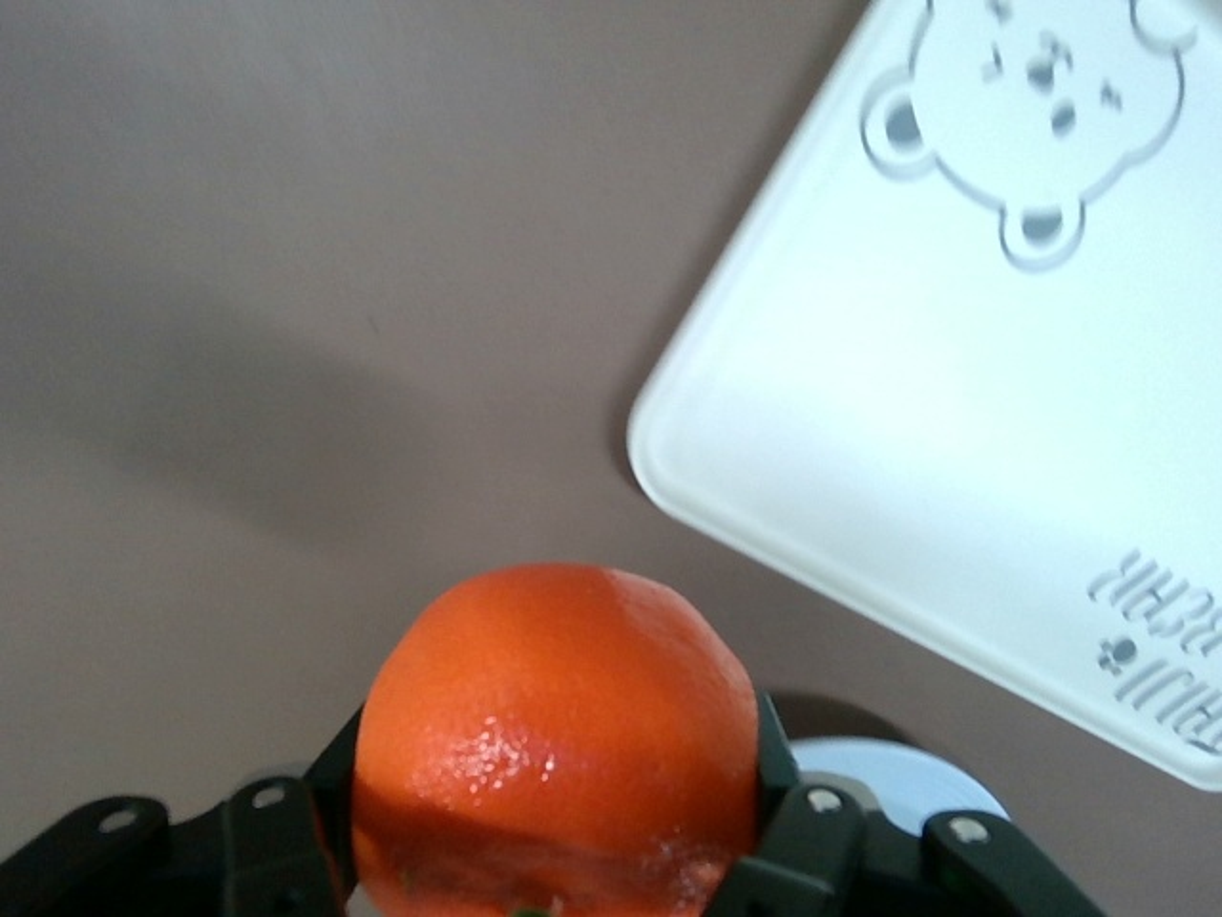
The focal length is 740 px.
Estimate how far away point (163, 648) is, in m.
0.31
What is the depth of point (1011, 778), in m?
0.37
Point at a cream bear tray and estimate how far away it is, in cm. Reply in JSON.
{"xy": [936, 390], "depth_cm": 30.5}
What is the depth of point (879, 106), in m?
0.27
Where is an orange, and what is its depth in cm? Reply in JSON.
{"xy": [558, 736], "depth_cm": 11.2}
